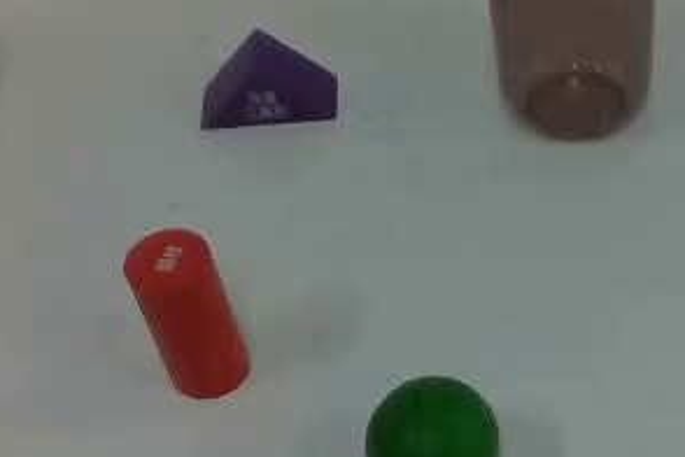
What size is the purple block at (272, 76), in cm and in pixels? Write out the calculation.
True size ≈ 5.2 cm
Opposite edges: (211, 82), (332, 72)
Size in pixels = √((332 − 211)² + (82 − 72)²) = 121 px
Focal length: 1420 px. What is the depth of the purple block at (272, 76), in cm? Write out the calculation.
Distance from the camera = focal length × true size ÷ size in pixels = 1420 × 5.2 ÷ 121 = 61.0 cm
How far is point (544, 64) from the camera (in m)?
0.558
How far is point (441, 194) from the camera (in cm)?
57.5
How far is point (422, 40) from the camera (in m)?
0.646
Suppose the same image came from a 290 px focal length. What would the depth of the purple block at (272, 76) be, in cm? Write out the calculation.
Distance from the camera = focal length × true size ÷ size in pixels = 290 × 5.2 ÷ 121 = 12.5 cm
